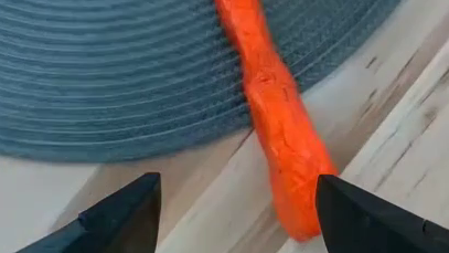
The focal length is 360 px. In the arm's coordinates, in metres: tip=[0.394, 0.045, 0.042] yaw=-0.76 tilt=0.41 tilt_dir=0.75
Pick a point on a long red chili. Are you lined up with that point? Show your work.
Long red chili: pixel (290, 140)
Going straight down, the gripper lands at: (232, 178)
Error right in the image ≈ 0.022 m
Error up in the image ≈ 0.016 m
Image right, in the arm's axes = (cos(yaw), sin(yaw)) = (cos(-0.76), sin(-0.76)) = (0.725, -0.689)
Image up, in the arm's axes = (-sin(yaw), cos(yaw)) = (0.689, 0.725)
Move = error right × image right + error up × image up = 0.022 × (0.725, -0.689) + 0.016 × (0.689, 0.725) = (0.027, -0.004) m
Target = tip + move = (0.394, 0.045) + (0.027, -0.004) = (0.421, 0.041) m
Distance to move = √(0.027² + (-0.004)²) = 0.027 m
Lined up (within 0.02 m)? 0.027 ≥ 0.02, so no
